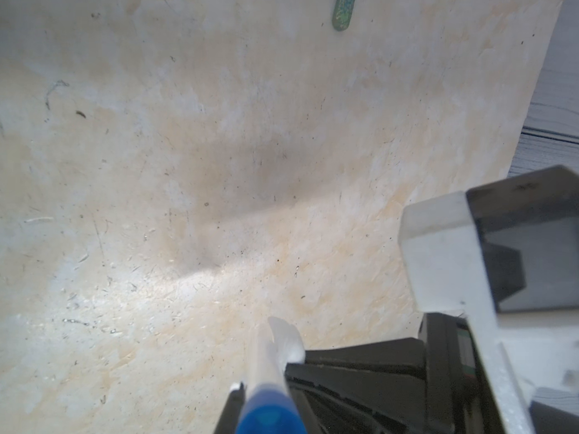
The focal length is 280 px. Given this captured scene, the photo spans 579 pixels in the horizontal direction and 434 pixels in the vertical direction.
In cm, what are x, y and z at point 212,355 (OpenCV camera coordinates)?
(-7.3, 12.3, 24.7)

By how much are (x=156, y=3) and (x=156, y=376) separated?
250 millimetres

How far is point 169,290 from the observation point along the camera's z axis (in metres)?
0.206

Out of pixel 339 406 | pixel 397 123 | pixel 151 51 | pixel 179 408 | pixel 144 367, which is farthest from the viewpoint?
pixel 397 123

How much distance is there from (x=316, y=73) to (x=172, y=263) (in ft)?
0.582

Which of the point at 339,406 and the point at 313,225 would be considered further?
the point at 313,225

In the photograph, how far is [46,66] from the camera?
0.136 m

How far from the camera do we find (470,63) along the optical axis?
13.41 inches

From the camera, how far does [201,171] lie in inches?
7.78

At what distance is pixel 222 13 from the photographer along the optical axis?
0.592 ft

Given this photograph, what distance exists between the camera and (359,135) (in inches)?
10.88

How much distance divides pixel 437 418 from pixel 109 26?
229 millimetres

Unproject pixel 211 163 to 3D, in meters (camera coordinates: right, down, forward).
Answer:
(-0.057, -0.035, 0.200)

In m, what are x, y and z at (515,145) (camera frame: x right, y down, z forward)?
(0.322, -0.095, 0.458)

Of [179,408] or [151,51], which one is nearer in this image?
[151,51]

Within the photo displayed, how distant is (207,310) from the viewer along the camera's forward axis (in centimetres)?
23.1

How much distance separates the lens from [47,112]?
0.459 feet

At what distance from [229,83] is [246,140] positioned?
3.7 centimetres

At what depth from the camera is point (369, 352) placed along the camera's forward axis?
5.50 inches

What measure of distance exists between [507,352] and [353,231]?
234 mm

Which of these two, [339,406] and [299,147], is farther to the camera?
[299,147]

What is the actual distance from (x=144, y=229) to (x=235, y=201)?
7.0cm

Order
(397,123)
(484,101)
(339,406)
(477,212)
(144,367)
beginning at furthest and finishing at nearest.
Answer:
(484,101) → (397,123) → (144,367) → (339,406) → (477,212)
